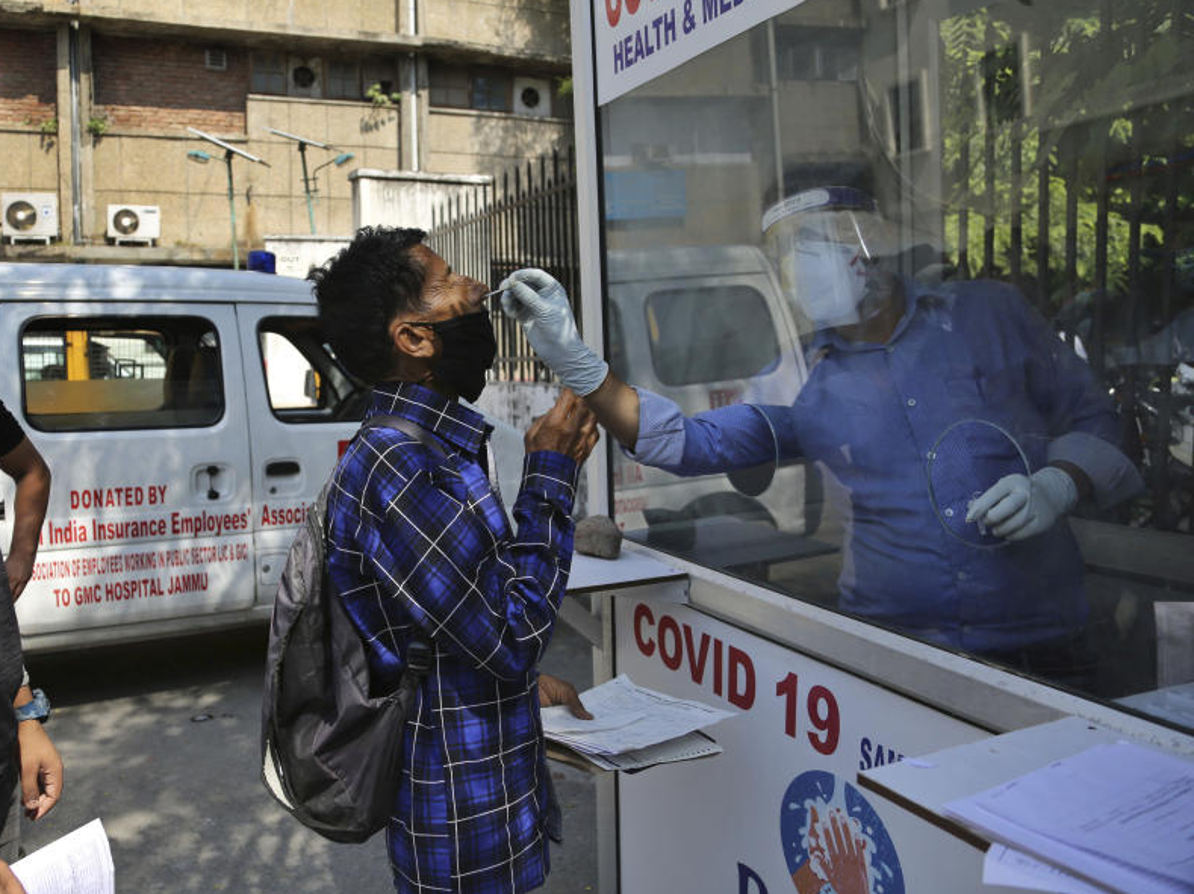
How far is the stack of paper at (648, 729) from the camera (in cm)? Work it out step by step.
Opposite edges: (546, 708), (697, 758)
Physical span ≈ 29.5 cm
Apparent span = √((697 − 546)² + (758 − 708)²) = 159 px
Focal length ≈ 990 px
Distance from the camera = focal length × physical span ÷ apparent span = 990 × 29.5 ÷ 159 = 183.7 cm
